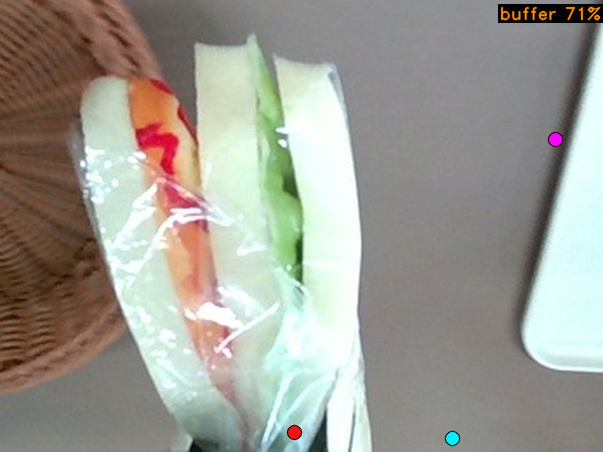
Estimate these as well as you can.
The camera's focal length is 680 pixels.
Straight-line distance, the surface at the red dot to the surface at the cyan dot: 0.408 m.
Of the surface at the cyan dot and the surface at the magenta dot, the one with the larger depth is the surface at the cyan dot.
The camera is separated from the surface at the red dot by 0.129 m.
